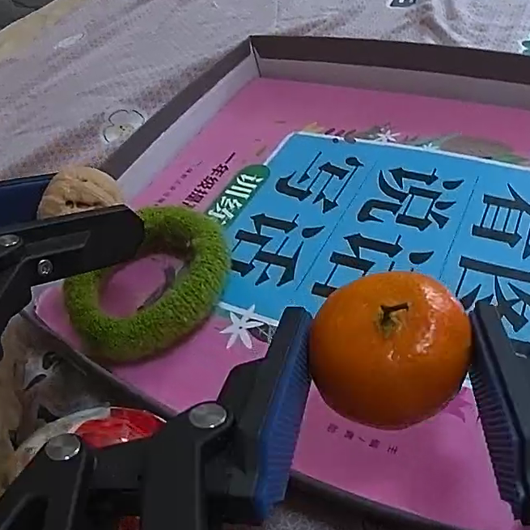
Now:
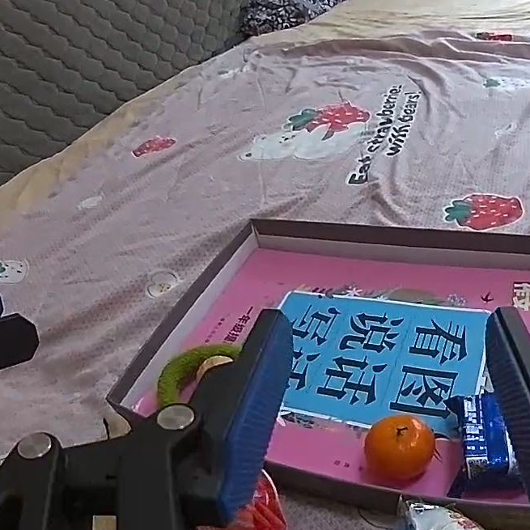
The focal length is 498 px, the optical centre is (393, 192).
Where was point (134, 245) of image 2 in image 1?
[104, 82]
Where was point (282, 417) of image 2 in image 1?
[252, 337]
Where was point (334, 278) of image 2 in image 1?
[360, 117]
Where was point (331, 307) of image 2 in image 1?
[350, 155]
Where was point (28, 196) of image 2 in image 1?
[8, 45]
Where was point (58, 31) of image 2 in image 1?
out of view
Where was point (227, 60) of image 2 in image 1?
out of view
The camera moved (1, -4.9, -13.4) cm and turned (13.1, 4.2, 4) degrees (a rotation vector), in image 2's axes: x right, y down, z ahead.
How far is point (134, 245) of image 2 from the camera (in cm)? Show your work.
Match in image 1: (104, 82)
Lens distortion: too large to triangulate
Estimated depth ≈ 47.3 cm
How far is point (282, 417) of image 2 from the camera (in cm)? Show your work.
Match in image 1: (252, 337)
Lens distortion: too large to triangulate
Estimated depth ≈ 29.2 cm
